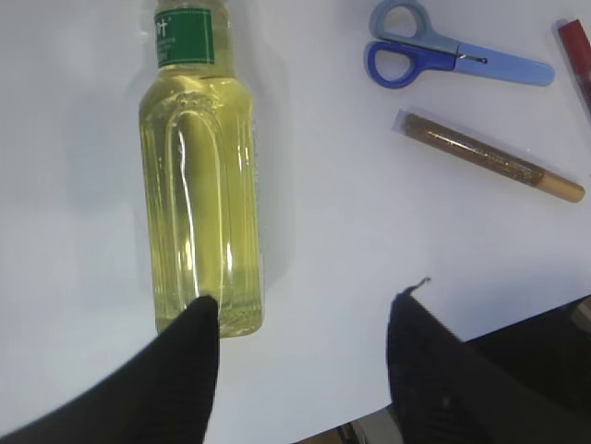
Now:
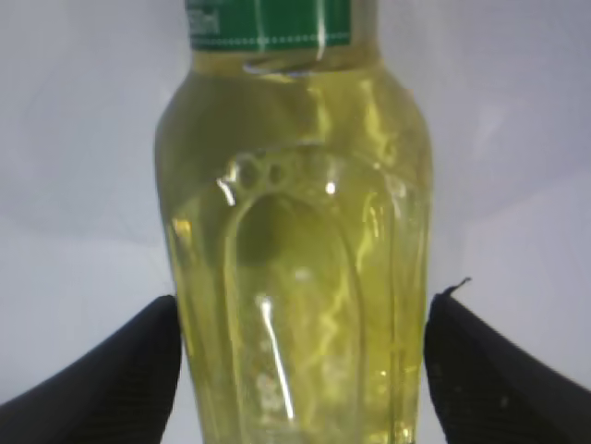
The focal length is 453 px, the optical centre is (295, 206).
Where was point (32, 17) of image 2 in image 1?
[81, 70]
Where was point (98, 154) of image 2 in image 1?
[105, 138]
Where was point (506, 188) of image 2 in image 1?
[312, 153]
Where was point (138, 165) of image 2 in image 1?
[126, 143]
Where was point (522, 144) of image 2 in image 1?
[315, 130]
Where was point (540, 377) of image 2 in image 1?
on the gripper
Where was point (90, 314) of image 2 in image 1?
[86, 240]
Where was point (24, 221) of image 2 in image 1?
[56, 178]
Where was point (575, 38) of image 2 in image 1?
[328, 82]
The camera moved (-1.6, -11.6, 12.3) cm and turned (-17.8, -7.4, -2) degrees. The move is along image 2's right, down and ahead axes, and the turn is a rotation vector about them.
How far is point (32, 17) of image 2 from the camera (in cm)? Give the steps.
Same point in image 1: (81, 70)
Lens distortion: small
With the camera's turn undone = (81, 70) rotated by (17.8, 7.4, 2) degrees = (130, -100)
Parallax in y = -100 - 17 = -117 px
Pixels from centre = -100 - 206 = -306 px
Depth = (focal length × move down - pixels from centre × move ahead) / parallax = (453 × (-11.6) - (-306) × 12.3) / (-117) = (-5254.8 - (-3763.8)) / (-117) = -1491 / (-117) = 12.7 cm
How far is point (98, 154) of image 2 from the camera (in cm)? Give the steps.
Same point in image 1: (105, 138)
Lens distortion: small
With the camera's turn undone = (105, 138) rotated by (17.8, 7.4, 2) degrees = (161, -17)
Parallax in y = -17 - 154 = -171 px
Pixels from centre = -17 - 206 = -223 px
Depth = (focal length × move down - pixels from centre × move ahead) / parallax = (453 × (-11.6) - (-223) × 12.3) / (-171) = (-5254.8 - (-2742.9)) / (-171) = -2511.9 / (-171) = 14.7 cm
